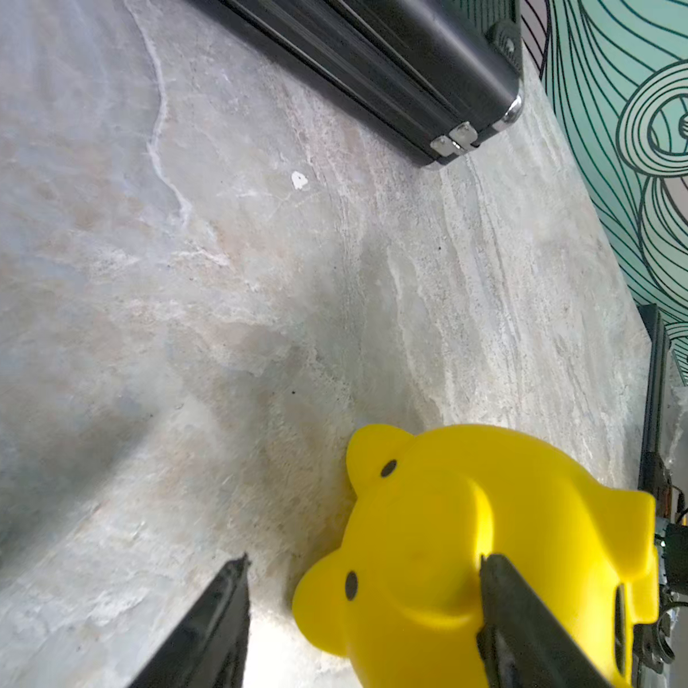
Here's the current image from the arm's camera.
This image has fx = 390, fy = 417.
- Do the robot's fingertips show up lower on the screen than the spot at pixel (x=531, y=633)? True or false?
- False
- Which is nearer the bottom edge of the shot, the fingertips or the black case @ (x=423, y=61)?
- The fingertips
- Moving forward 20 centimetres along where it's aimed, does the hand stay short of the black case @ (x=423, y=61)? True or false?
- False
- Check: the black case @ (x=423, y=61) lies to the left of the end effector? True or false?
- False
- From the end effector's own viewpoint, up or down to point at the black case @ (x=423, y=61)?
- Up
